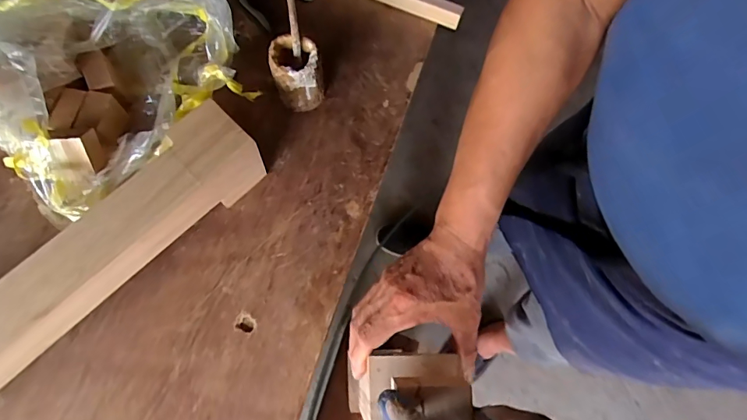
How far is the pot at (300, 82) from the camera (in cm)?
59.9
